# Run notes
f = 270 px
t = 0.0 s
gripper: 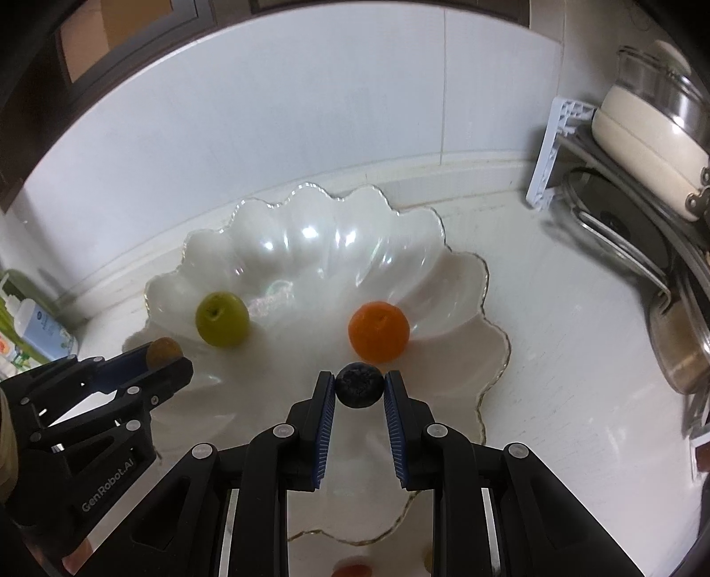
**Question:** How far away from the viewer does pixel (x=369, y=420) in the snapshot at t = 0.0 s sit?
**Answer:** about 184mm

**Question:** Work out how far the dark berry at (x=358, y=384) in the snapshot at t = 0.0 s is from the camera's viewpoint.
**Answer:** about 116mm

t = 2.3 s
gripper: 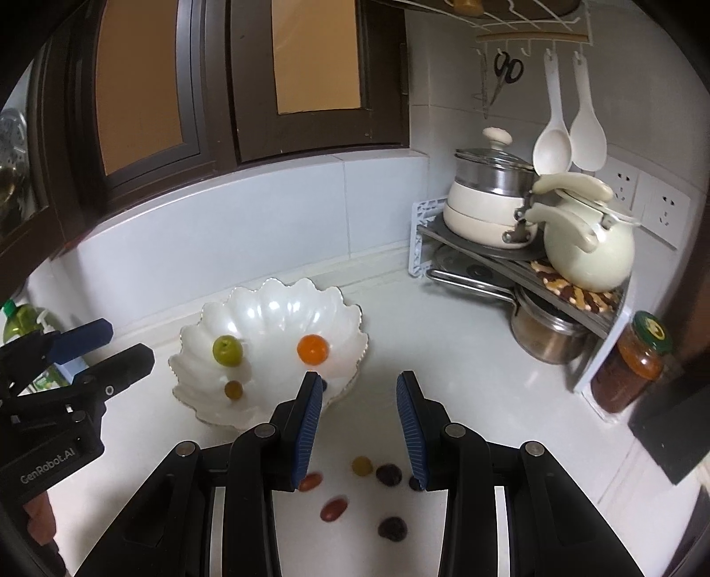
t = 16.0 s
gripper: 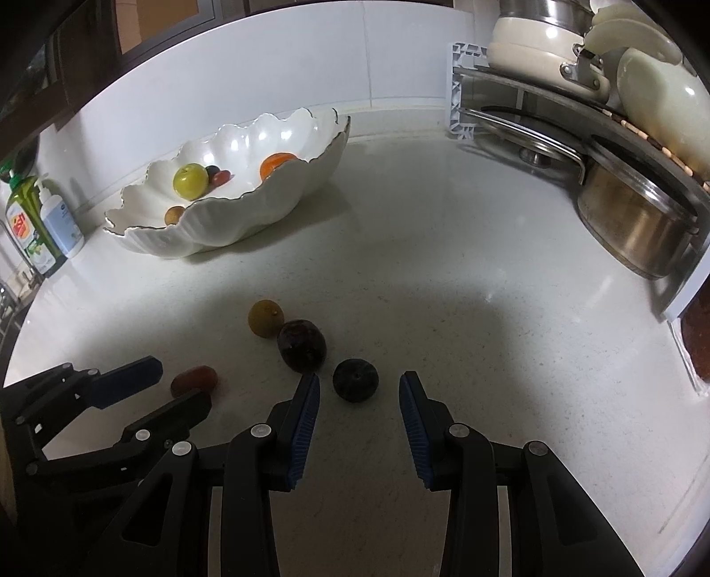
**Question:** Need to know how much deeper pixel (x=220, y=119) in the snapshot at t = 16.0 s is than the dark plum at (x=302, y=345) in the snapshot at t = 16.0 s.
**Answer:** about 185mm

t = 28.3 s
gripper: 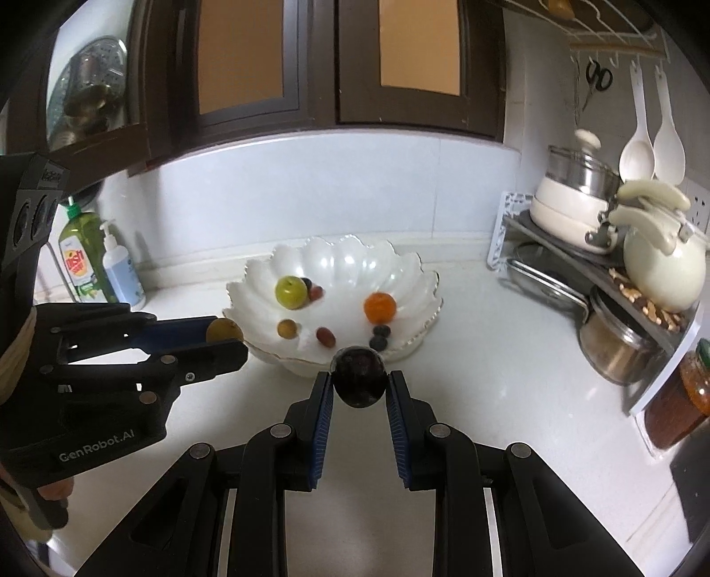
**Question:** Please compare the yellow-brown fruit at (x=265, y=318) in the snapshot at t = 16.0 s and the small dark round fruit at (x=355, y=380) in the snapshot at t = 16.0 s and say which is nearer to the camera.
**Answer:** the small dark round fruit

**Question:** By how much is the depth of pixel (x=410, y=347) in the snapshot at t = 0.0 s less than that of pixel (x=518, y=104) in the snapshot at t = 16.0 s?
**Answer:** 117mm

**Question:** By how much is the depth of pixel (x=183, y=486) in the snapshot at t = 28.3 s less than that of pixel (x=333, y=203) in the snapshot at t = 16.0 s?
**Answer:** 199mm

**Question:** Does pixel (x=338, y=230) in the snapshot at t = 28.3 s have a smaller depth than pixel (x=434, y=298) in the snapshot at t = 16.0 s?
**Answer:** no

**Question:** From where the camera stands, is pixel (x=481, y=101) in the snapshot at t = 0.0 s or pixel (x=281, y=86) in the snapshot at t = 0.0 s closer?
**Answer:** pixel (x=281, y=86) in the snapshot at t = 0.0 s

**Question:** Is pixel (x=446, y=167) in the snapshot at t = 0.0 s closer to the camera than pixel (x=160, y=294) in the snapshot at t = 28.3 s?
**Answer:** yes

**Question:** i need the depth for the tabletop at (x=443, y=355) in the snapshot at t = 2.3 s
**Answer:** about 404mm

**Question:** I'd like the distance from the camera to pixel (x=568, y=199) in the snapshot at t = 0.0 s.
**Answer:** about 246mm

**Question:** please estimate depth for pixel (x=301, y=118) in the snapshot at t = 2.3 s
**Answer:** about 407mm

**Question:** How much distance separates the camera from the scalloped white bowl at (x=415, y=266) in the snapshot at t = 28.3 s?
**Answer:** about 401mm

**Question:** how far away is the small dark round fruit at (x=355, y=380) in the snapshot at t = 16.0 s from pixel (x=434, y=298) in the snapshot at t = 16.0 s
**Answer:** about 76mm

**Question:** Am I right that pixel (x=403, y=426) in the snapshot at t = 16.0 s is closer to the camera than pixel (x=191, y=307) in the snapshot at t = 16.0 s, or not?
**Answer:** yes

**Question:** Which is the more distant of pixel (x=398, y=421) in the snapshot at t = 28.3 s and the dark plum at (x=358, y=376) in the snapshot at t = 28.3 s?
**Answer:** the dark plum at (x=358, y=376) in the snapshot at t = 28.3 s

